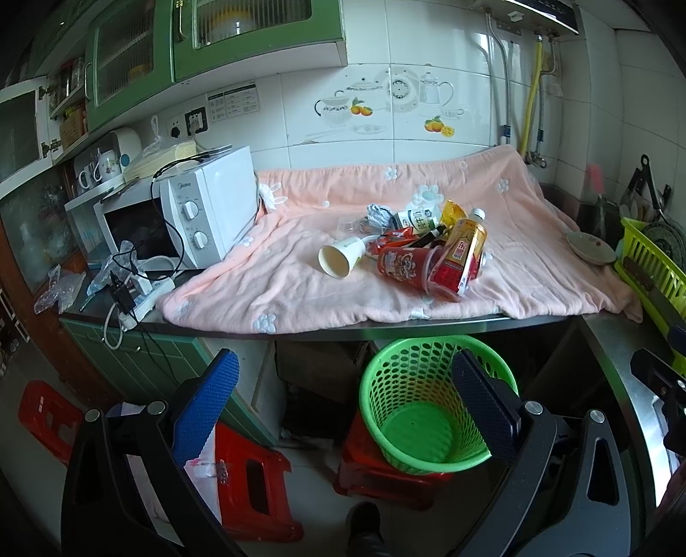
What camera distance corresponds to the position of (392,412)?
1.846 feet

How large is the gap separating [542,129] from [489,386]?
37.73 inches

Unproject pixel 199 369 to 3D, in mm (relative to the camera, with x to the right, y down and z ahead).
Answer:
(-342, 219, 524)

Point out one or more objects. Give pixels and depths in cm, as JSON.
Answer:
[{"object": "green basket", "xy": [428, 406], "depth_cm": 57.3}, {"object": "pink cloth", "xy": [279, 282], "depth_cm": 51.7}]

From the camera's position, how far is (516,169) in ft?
2.12

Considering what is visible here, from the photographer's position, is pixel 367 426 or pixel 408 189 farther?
pixel 408 189

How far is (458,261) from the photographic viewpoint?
40.6 cm

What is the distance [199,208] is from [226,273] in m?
0.16

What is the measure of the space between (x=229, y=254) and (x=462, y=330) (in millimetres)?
512

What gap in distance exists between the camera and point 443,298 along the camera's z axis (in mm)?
432

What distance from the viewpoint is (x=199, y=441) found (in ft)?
0.22

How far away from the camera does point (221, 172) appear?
53.0 cm

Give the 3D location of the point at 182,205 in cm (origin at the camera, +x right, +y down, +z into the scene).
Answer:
(-35.0, -15.4, 47.5)

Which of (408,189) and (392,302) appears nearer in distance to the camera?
(392,302)

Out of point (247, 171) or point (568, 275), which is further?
point (247, 171)

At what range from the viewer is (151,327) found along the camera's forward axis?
458 mm

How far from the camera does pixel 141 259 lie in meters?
0.57

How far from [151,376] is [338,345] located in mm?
609
